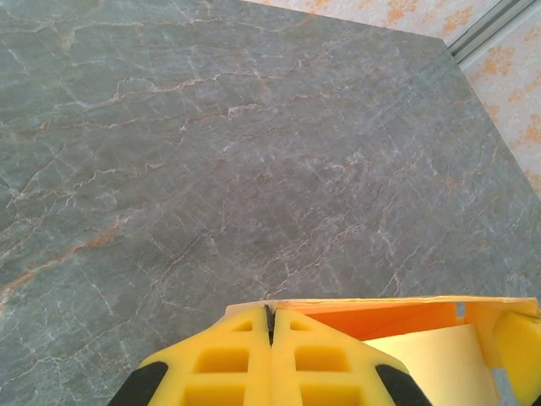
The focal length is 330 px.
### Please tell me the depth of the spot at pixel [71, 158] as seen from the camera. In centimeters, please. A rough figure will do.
22 cm

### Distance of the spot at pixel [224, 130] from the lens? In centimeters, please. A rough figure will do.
29 cm

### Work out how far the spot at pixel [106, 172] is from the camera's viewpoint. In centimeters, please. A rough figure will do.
23 cm

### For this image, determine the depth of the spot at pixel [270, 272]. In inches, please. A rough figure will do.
10 in

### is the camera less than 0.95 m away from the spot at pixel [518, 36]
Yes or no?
yes

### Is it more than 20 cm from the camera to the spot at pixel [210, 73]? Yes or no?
yes

